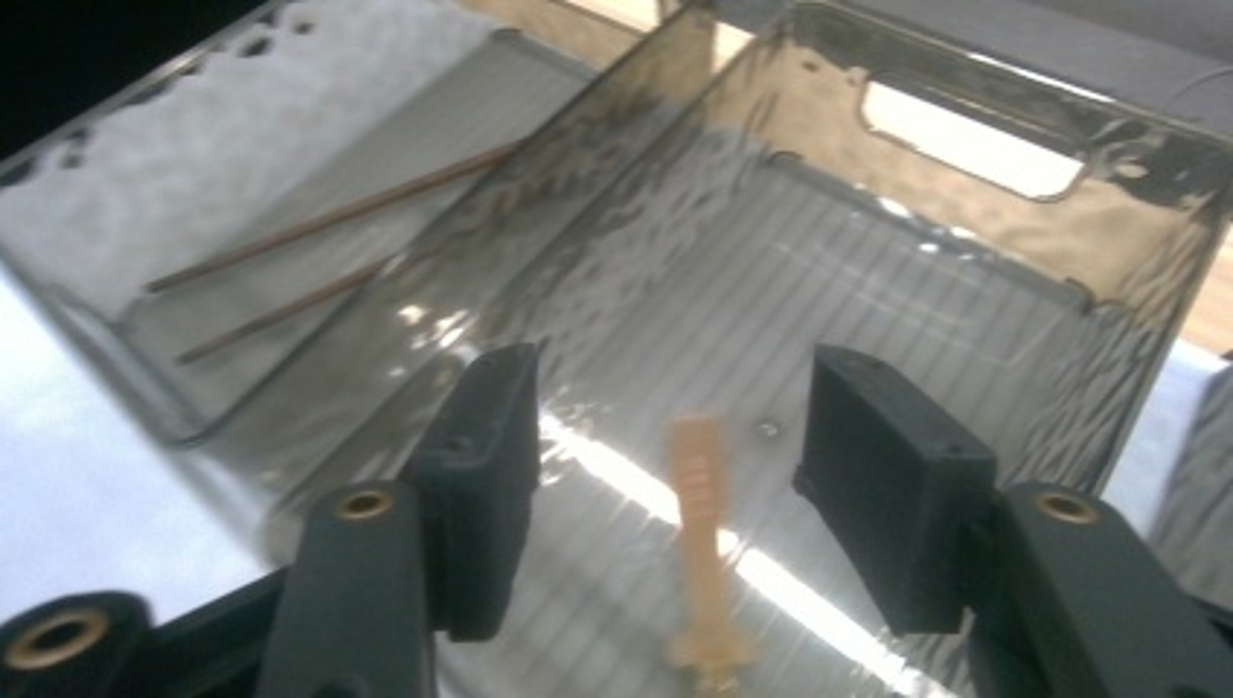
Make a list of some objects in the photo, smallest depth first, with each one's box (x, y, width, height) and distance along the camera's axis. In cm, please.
wooden stick: [669, 416, 87, 279]; 19.9 cm
clear plastic bin: [195, 3, 1038, 695]; 26.7 cm
wooden stick: [177, 253, 256, 113]; 28.4 cm
wooden stick: [145, 140, 376, 154]; 31.1 cm

